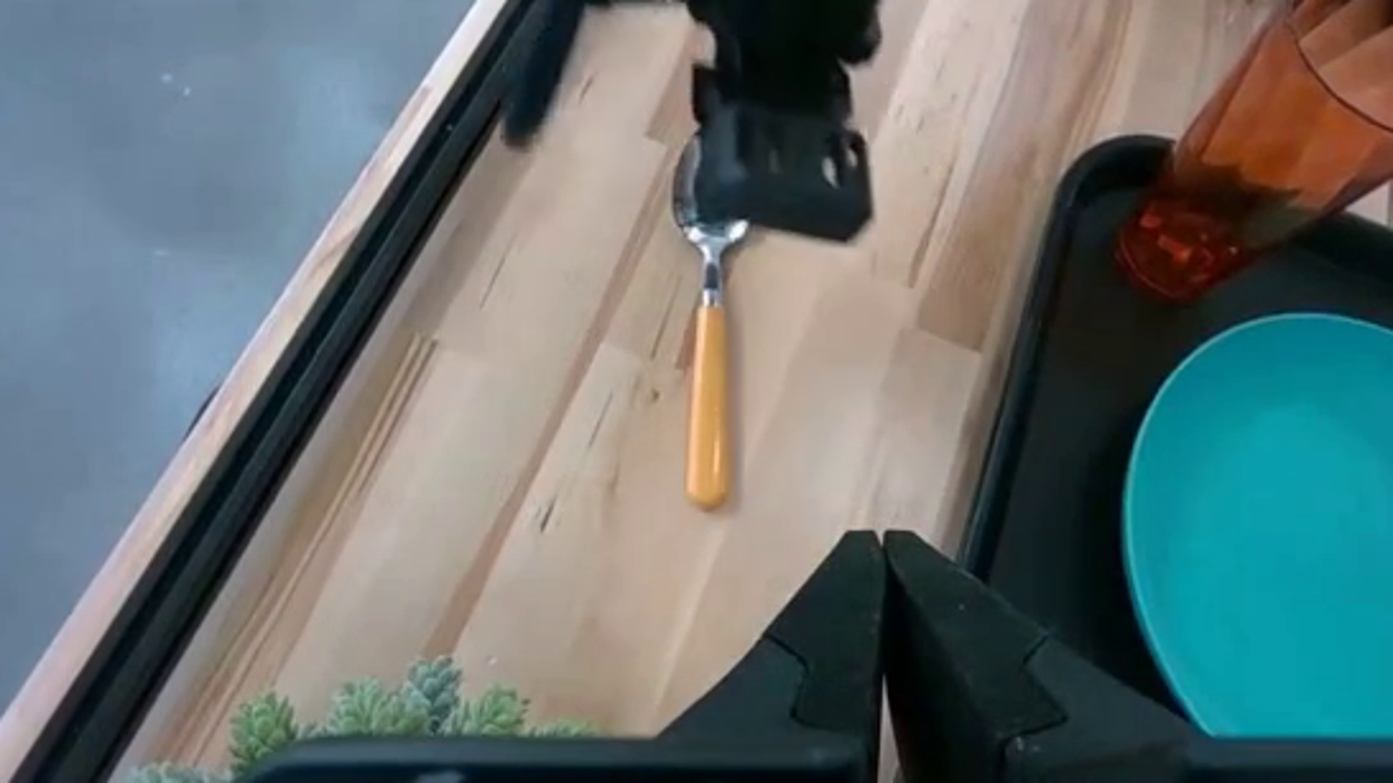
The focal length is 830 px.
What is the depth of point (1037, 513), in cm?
40.1
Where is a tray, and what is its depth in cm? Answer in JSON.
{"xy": [1103, 340], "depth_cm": 44.0}
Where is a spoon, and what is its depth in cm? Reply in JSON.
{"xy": [707, 473], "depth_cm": 38.0}
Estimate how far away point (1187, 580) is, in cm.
39.9
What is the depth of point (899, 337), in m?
0.422
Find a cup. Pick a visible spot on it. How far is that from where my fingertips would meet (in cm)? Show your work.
Where the fingertips would meet: at (888, 572), depth ≈ 11.0 cm
Cup: at (1302, 136), depth ≈ 32.8 cm
Ahead = object depth - fingertip depth = 32.8 - 11.0 = 21.8 cm
Right of the fingertips ≈ 18.7 cm
Down from the fingertips ≈ -13.6 cm
Straight-line distance = √(ahead² + right² + down²) = √(21.8² + 18.7² + (-13.6)²) = 31.8 cm
